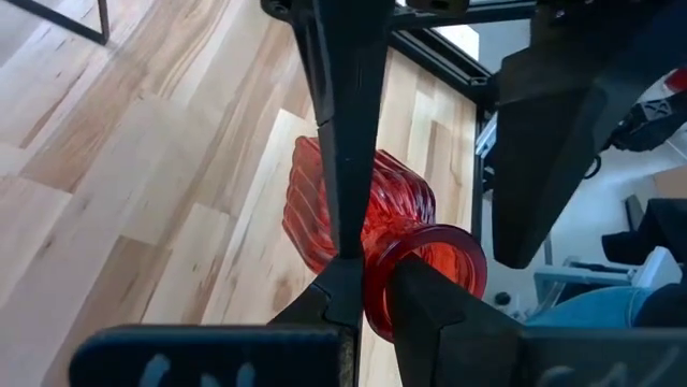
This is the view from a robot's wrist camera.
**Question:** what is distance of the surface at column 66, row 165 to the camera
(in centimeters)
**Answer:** I'd estimate 28.7 centimeters.

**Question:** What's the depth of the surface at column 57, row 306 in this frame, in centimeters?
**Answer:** Depth: 25.7 centimeters.

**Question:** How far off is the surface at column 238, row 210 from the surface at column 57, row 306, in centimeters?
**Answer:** I'd say 15.8 centimeters.

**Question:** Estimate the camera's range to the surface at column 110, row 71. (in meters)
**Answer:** That's 0.327 meters.

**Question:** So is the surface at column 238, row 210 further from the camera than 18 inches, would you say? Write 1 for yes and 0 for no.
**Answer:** 0

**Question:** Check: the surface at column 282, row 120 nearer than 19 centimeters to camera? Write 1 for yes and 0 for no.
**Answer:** 0

